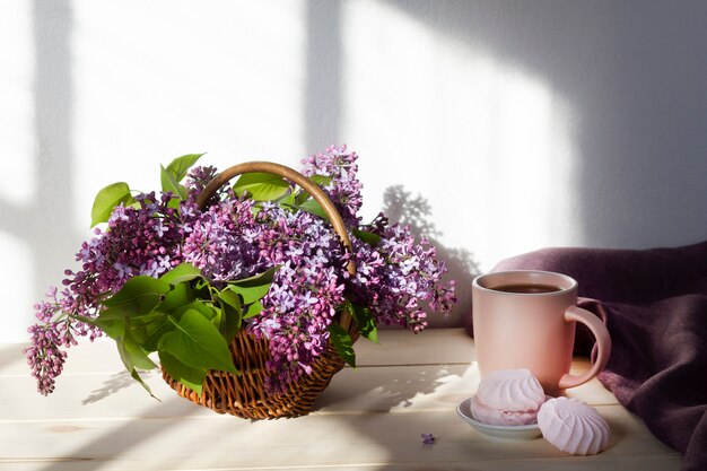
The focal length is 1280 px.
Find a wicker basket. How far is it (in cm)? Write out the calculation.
Position in the image: (258, 351)
Edge pixels: (255, 417), (289, 168)
Size in pixels = √((289 - 255)² + (417 - 168)²) = 251 px
Physical size ≈ 20.5 cm
Depth = focal length · physical size / size in pixels = 1280 · 20.5 / 251 = 104.5 cm
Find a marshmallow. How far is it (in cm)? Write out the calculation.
Position in the image: (507, 398)
Edge pixels: (470, 407), (542, 390)
Size in pixels = √((542 - 470)² + (407 - 390)²) = 74 px
Physical size ≈ 6.0 cm
Depth = focal length · physical size / size in pixels = 1280 · 6.0 / 74 = 103.8 cm
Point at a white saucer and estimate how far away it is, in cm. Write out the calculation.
Position in the image: (499, 428)
Edge pixels: (456, 412), (539, 437)
Size in pixels = √((539 - 456)² + (437 - 412)²) = 87 px
Physical size ≈ 6.9 cm
Depth = focal length · physical size / size in pixels = 1280 · 6.9 / 87 = 101.5 cm
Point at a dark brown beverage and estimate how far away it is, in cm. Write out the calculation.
Position in the image: (526, 288)
Edge pixels: (491, 288), (561, 288)
Size in pixels = 561 - 491 = 70 px
Physical size ≈ 6.3 cm
Depth = focal length · physical size / size in pixels = 1280 · 6.3 / 70 = 115.2 cm
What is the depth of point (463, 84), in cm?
134.4
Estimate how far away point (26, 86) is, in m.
1.322
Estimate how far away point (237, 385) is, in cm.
104.2
